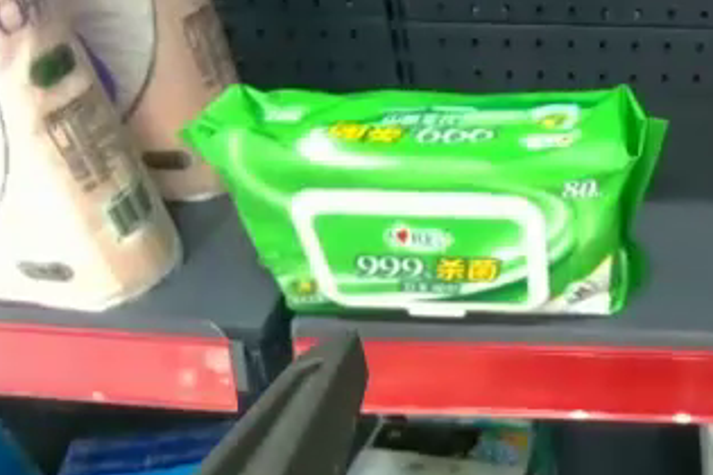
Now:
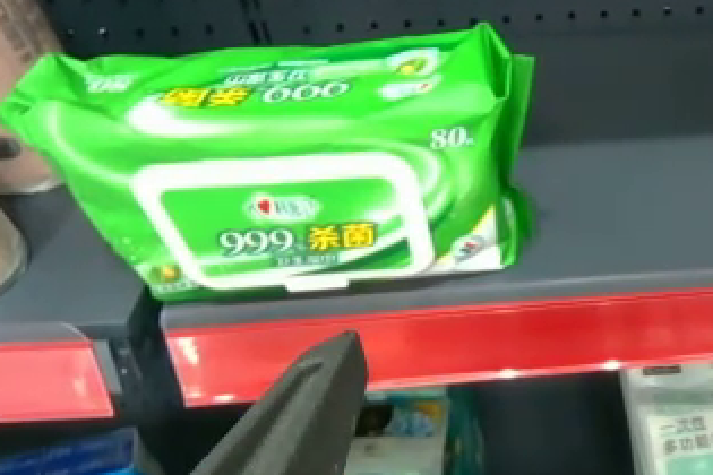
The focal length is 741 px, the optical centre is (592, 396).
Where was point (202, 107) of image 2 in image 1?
[361, 142]
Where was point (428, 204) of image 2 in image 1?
[551, 248]
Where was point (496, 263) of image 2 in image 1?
[605, 309]
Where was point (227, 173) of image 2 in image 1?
[374, 202]
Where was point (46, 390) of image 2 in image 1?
[179, 380]
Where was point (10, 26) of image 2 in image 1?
[201, 56]
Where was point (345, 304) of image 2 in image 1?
[458, 331]
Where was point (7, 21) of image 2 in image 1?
[200, 52]
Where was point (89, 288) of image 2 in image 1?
[229, 292]
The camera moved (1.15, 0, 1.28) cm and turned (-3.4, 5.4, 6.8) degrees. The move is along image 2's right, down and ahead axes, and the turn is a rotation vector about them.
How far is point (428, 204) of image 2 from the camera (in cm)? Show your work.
Same point in image 1: (551, 248)
Lens distortion: small
Corrected for the turn = (551, 248) rotated by (3.4, -5.4, -6.8) degrees = (459, 210)
Parallax in x = 459 - 428 = 31 px
Pixels from centre = 459 - 592 = -133 px
Depth = (focal length * move right - pixels from centre * move ahead) / parallax = (741 * 1.15 - (-133) * 1.28) / 31 = (852.15 - (-170.24)) / 31 = 1022.39 / 31 = 33.0 cm
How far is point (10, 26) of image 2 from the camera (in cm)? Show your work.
Same point in image 1: (201, 56)
Lens distortion: small
Corrected for the turn = (201, 56) rotated by (3.4, -5.4, -6.8) degrees = (49, 37)
Parallax in x = 49 - 10 = 39 px
Pixels from centre = 49 - 592 = -543 px
Depth = (focal length * move right - pixels from centre * move ahead) / parallax = (741 * 1.15 - (-543) * 1.28) / 39 = (852.15 - (-695.04)) / 39 = 1547.19 / 39 = 39.7 cm
